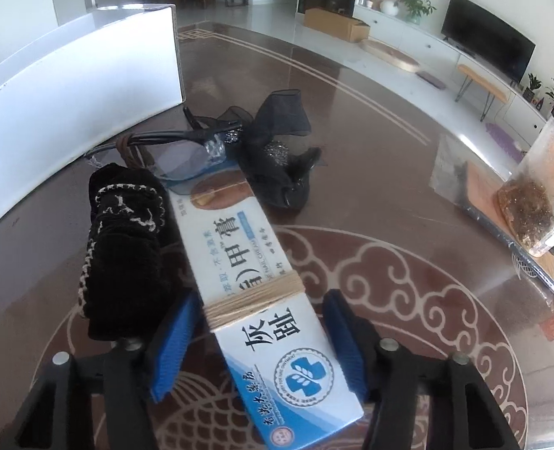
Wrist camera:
Prompt: Estimate how far the ointment box near (x=292, y=365) lies from the point at (x=431, y=173) in the physical scene.
Response: approx. 20.0 cm

Prompt: delta depth the point at (x=431, y=173) vs the black knit pouch near (x=124, y=249)?
Response: approx. 10.5 cm

Prompt: From the camera, how far is the point at (x=269, y=378)?
Response: approx. 8.8 cm

Prompt: From this vantage point, how far off is the point at (x=367, y=200)?
Response: approx. 17.3 cm

Prompt: Please estimate how far the black knit pouch near (x=124, y=249) lies from the point at (x=431, y=372).
Response: approx. 12.9 cm

Prompt: What is the depth value of the ointment box near (x=292, y=365)?
Response: approx. 9.1 cm

